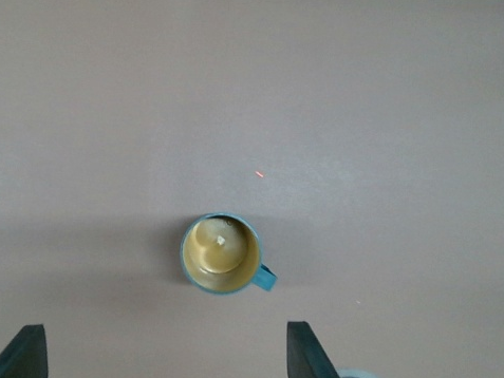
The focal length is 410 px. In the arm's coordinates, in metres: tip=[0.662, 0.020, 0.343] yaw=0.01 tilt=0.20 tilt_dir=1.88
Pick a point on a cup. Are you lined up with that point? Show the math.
Cup: at (220, 248)
Spot straight below the gripper: (199, 250)
Offset right in the picture ~ 0.025 m
Offset up in the picture ~ 0.002 m
Picture right, in the arm's axes = (cos(yaw), sin(yaw)) = (cos(0.01), sin(0.01)) = (1.000, 0.010)
Picture up, in the arm's axes = (-sin(yaw), cos(yaw)) = (-0.010, 1.000)
Move = offset right * picture right + offset up * picture up = 0.025 * (1.000, 0.010) + 0.002 * (-0.010, 1.000) = (0.025, 0.002) m
Goal = tip + move = (0.662, 0.020) + (0.025, 0.002) = (0.687, 0.022) m
Length of the move = sqrt(0.025**2 + 0.002**2) = 0.025 m
Lined up (within 0.02 m)? 0.025 >= 0.02, so no
